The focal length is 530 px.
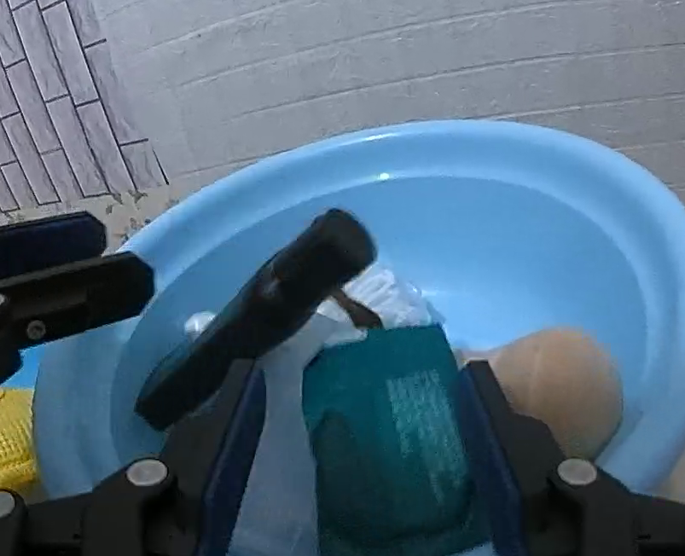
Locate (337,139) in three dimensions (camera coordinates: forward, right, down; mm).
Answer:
(290, -3, -78)

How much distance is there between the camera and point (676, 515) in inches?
2.63

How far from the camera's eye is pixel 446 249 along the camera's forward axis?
279 mm

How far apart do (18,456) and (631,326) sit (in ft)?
0.895

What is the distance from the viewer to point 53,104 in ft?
2.718

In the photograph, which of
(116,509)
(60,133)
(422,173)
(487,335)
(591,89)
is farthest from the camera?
(60,133)

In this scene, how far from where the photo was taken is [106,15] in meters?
0.702

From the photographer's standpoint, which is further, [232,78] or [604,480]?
[232,78]

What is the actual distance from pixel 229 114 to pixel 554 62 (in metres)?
0.496

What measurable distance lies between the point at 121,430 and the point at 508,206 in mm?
204

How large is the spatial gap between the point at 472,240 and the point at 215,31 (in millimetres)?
604

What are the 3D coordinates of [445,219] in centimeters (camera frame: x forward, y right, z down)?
(27.6, 5.5, -3.1)

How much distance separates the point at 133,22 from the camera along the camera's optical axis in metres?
0.705

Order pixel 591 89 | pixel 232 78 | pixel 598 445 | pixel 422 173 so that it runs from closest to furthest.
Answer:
1. pixel 598 445
2. pixel 422 173
3. pixel 591 89
4. pixel 232 78

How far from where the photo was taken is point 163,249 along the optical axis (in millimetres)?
257

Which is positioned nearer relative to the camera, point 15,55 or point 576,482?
point 576,482

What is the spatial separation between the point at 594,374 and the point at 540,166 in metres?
0.134

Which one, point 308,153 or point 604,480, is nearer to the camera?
point 604,480

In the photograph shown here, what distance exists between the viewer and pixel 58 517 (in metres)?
0.072

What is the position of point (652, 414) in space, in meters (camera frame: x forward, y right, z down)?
(0.105, 0.072, 0.034)

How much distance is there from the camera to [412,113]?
2.375ft

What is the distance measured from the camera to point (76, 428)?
16.2cm

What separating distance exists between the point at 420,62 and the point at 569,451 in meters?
0.650
